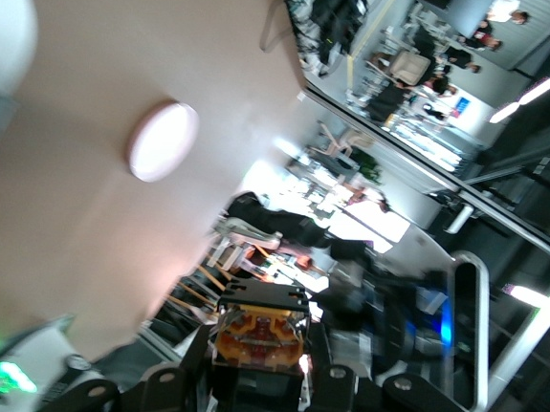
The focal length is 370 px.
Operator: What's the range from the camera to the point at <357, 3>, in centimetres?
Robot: 110 centimetres
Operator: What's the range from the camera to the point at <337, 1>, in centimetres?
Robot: 103 centimetres
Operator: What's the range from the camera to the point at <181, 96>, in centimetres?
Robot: 77 centimetres
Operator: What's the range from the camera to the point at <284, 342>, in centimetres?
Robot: 14 centimetres
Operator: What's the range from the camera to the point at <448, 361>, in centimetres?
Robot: 24 centimetres
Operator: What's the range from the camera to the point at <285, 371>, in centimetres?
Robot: 13 centimetres
